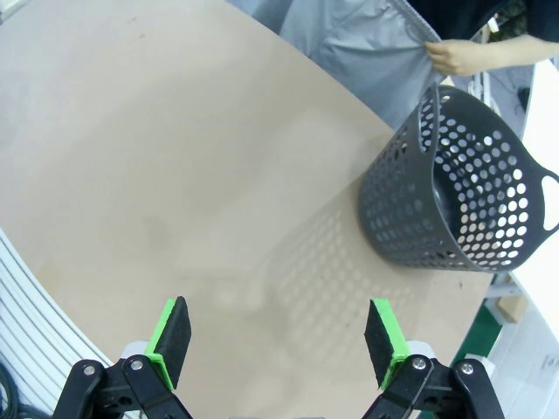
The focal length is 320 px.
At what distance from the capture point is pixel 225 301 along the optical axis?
417 millimetres

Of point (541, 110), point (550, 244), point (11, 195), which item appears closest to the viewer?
point (11, 195)

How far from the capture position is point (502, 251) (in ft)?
1.271

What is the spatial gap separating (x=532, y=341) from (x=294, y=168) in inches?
61.81

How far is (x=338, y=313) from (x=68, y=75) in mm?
606

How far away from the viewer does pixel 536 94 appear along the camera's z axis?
0.785 meters

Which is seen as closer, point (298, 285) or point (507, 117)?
point (298, 285)

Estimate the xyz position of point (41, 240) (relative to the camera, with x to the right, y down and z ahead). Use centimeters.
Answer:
(-34.9, 3.4, 37.0)

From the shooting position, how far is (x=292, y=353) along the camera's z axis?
0.421m

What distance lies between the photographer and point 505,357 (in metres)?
1.204

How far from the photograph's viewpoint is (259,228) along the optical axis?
450 mm

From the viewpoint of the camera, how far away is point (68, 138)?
0.411m

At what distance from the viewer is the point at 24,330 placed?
33.4 cm

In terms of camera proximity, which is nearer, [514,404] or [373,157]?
[373,157]

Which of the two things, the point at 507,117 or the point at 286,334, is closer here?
the point at 286,334

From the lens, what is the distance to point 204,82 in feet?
1.582

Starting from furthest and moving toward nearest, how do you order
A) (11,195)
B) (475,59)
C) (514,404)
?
(514,404)
(475,59)
(11,195)

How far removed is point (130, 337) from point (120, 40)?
1.658ft

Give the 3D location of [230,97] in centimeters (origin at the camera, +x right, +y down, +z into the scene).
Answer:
(-8.0, -19.5, 48.7)

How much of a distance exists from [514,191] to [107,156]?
0.612 meters

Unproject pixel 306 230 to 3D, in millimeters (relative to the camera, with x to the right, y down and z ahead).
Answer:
(39, 19, 465)

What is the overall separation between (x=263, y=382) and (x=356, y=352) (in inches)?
5.82

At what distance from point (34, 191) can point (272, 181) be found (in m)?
0.376
